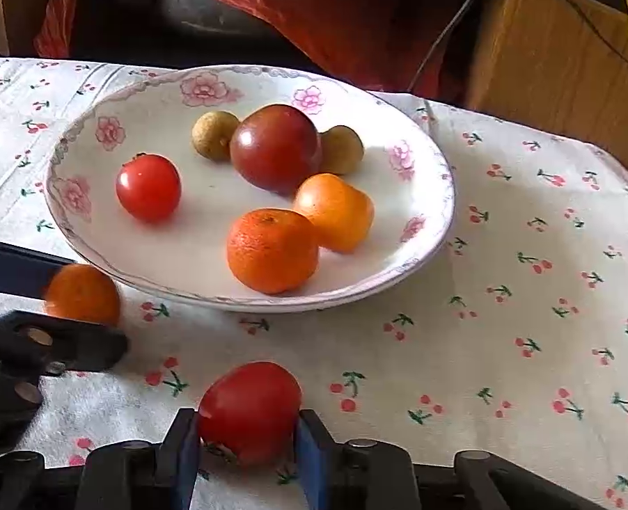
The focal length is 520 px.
Q1. Pick the nearer of the glossy red tomato at 249,410 and the spot at 245,190.
A1. glossy red tomato at 249,410

Q2. Give me the direct distance from the glossy red tomato at 249,410 to the tablecloth at 526,335. I need it in m.
A2. 0.135

Q3. which is deeper the spot at 405,461 or the spot at 610,363
A3. spot at 610,363

